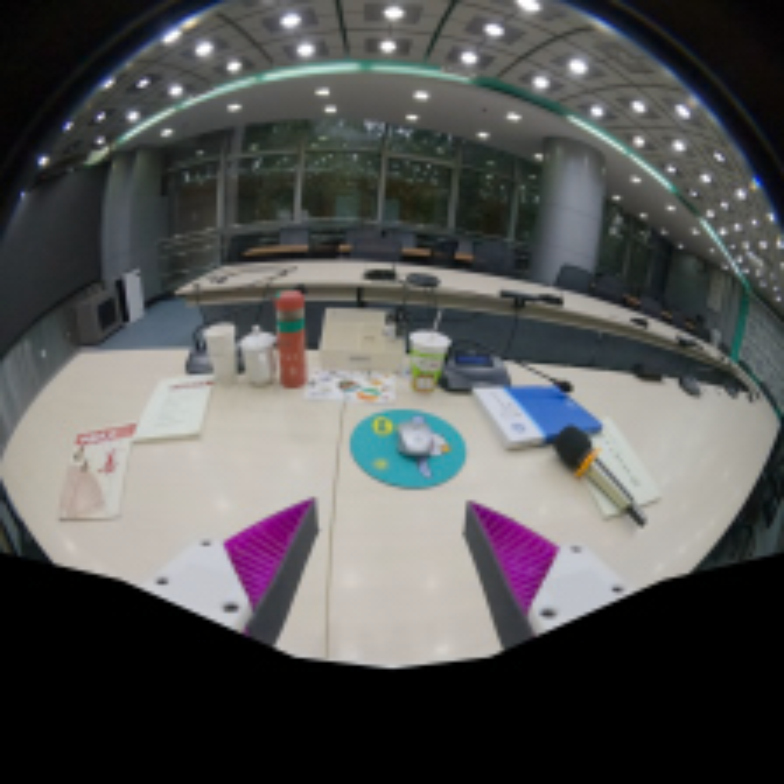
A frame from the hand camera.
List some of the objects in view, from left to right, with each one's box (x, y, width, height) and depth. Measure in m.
white paper cup: [203, 322, 35, 63], 0.624 m
white lidded mug: [242, 326, 34, 59], 0.640 m
red thermos bottle: [276, 290, 32, 98], 0.607 m
beige box: [318, 308, 88, 63], 0.810 m
teal round mat: [350, 410, 116, 80], 0.571 m
gray computer mouse: [399, 416, 35, 42], 0.556 m
white paper cup: [410, 329, 42, 63], 0.651 m
blue and white book: [472, 385, 130, 63], 0.644 m
black microphone: [553, 427, 95, 98], 0.512 m

